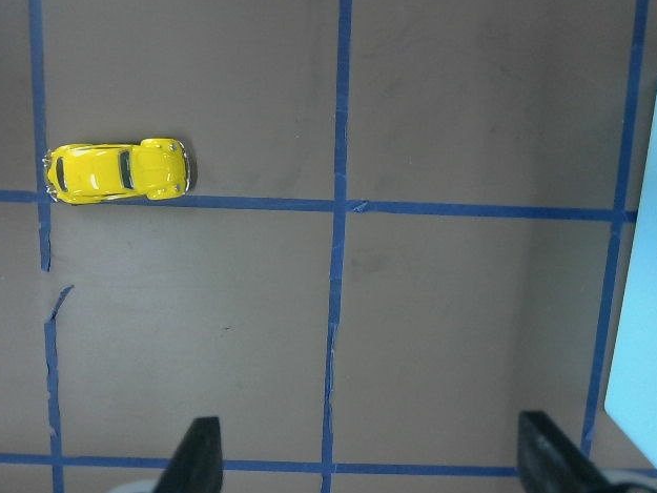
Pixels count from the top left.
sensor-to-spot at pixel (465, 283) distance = 42.3 centimetres
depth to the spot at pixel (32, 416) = 43.9 centimetres
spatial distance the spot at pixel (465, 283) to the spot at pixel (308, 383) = 16.4 centimetres
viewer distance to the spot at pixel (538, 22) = 38.7 centimetres
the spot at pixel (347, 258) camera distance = 41.8 centimetres
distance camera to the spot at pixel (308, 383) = 43.6 centimetres
